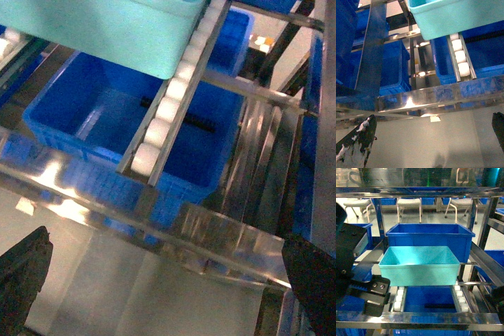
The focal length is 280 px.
Determine the axial distance between the fingertips and the bin @ (94,29).
Answer:
28 cm
I'm trying to aim at the bin @ (94,29) — tell me the sideways and up/down shift.
Answer:
left 7 cm and up 5 cm
Distance between end-effector fingertips and the rollers @ (159,130)?
Answer:
21 cm
